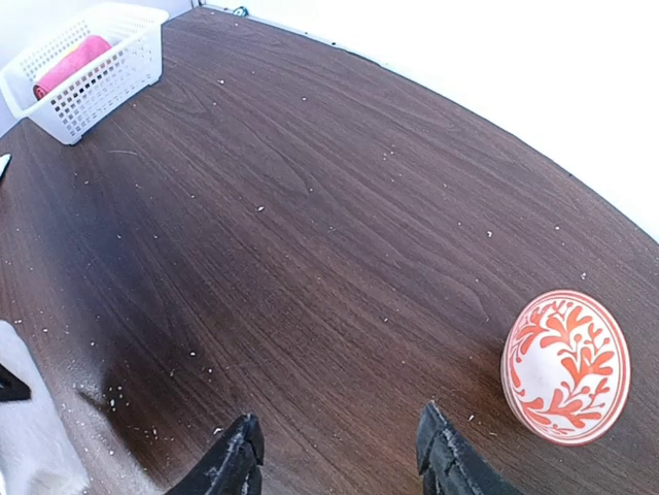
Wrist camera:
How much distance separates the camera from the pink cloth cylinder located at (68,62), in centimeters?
The depth is 43.5 cm.

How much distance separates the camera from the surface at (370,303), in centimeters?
The depth is 28.5 cm.

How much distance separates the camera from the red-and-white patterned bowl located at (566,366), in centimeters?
The depth is 23.2 cm.

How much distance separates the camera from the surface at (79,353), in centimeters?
The depth is 25.9 cm.

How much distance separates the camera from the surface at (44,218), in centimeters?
The depth is 34.0 cm.

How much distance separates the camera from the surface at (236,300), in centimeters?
The depth is 28.8 cm.

